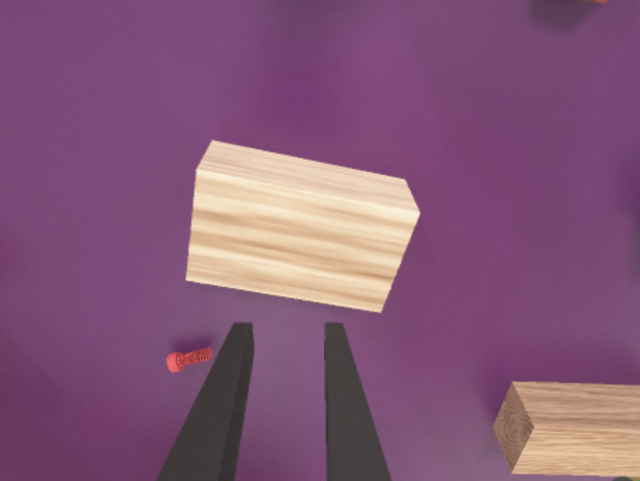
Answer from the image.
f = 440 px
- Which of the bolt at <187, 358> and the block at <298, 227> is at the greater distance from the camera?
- the bolt
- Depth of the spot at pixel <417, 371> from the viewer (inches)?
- around 12.3 inches
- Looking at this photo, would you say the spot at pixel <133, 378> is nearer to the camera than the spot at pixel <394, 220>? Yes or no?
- no
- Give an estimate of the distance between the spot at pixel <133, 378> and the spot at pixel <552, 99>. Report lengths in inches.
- around 12.2 inches
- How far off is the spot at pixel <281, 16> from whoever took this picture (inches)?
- around 7.5 inches
